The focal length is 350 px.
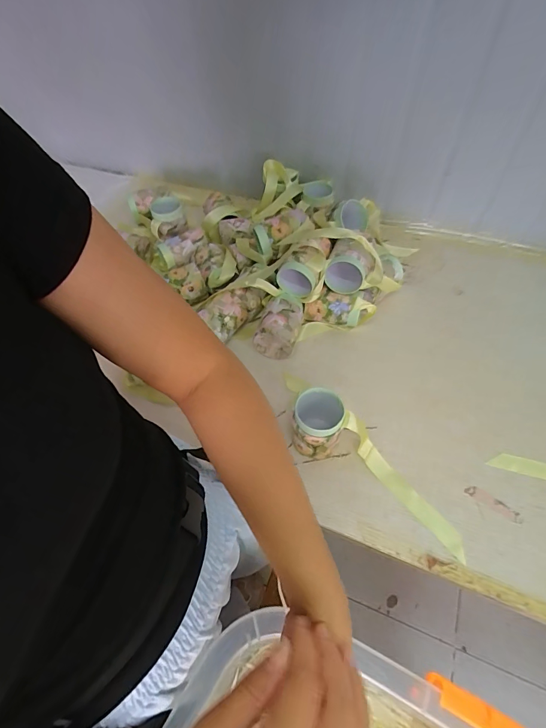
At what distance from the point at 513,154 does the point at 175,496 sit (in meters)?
0.922

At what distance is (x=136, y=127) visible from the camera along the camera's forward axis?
90.4cm

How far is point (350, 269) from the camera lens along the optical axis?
583 millimetres

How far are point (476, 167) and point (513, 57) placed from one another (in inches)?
9.95

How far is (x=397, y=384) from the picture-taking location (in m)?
0.598

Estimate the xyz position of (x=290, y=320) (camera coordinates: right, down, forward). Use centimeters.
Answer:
(3.0, -7.4, 60.0)

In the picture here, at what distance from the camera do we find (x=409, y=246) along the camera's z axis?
2.691 ft

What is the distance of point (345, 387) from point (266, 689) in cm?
47.1

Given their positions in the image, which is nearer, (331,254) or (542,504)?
(542,504)

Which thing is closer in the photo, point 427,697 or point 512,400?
point 427,697

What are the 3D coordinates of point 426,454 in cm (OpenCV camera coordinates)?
(23.2, 13.6, 53.3)

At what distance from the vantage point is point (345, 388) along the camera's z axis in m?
0.612

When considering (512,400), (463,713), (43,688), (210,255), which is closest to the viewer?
(43,688)

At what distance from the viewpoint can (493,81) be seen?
1.879ft

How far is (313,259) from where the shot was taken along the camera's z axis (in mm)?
591

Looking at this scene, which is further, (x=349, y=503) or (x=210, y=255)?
(x=210, y=255)

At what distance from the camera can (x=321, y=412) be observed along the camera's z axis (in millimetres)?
552

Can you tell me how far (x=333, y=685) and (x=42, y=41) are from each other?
132.3cm

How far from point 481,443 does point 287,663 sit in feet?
1.526

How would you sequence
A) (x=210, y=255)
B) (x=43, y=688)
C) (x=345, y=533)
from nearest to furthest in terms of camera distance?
(x=43, y=688)
(x=345, y=533)
(x=210, y=255)

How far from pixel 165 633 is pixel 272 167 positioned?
2.684 ft

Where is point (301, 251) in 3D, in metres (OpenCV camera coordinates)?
(0.047, -0.186, 0.587)

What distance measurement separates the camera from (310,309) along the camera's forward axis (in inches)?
24.99
